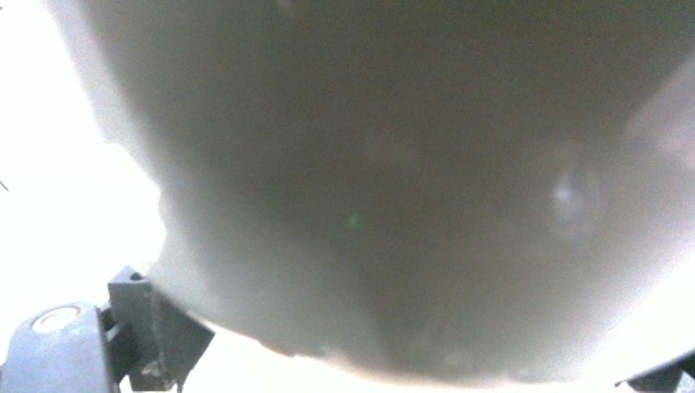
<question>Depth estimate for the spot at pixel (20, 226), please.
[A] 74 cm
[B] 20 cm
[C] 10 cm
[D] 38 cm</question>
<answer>[D]</answer>
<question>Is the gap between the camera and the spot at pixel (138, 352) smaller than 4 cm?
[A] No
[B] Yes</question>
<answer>[A]</answer>
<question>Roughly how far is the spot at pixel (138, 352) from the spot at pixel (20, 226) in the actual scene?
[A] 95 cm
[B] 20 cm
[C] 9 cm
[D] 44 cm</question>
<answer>[D]</answer>
